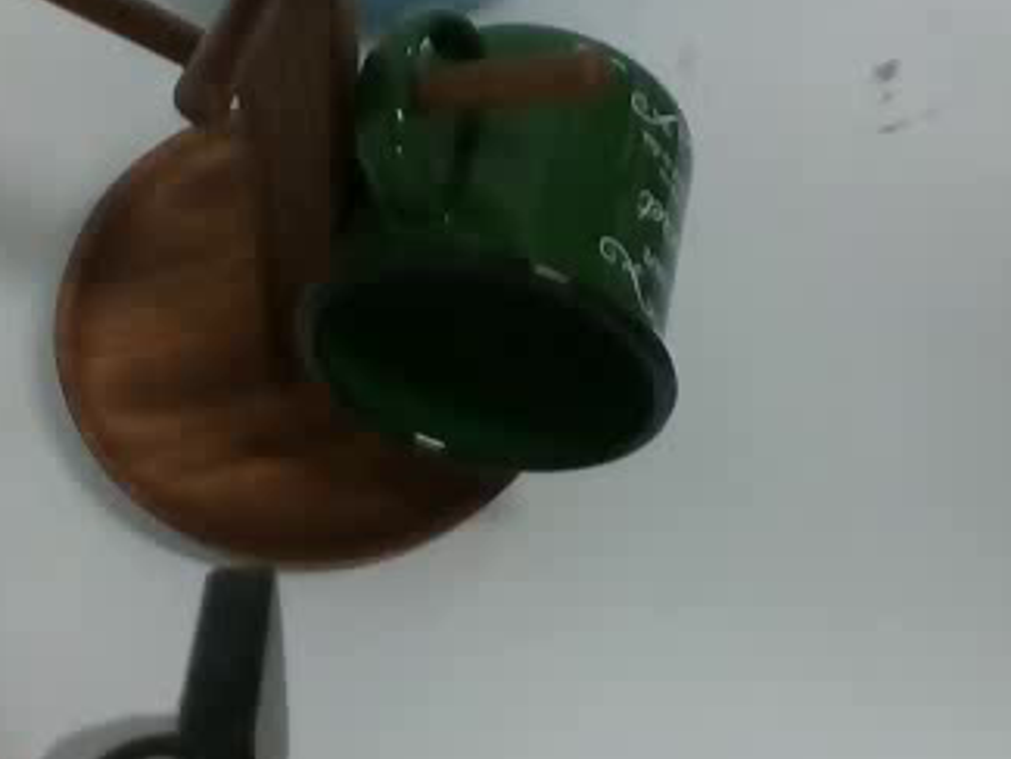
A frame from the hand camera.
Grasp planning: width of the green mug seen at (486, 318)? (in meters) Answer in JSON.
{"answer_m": 0.076}
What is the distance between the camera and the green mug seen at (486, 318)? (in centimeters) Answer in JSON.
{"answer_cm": 47.8}
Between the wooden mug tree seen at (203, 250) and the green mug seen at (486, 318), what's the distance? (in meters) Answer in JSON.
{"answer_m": 0.102}
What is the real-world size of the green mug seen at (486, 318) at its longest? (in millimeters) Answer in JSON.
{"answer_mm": 111}
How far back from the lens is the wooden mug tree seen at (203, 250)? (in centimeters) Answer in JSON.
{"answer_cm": 54.0}
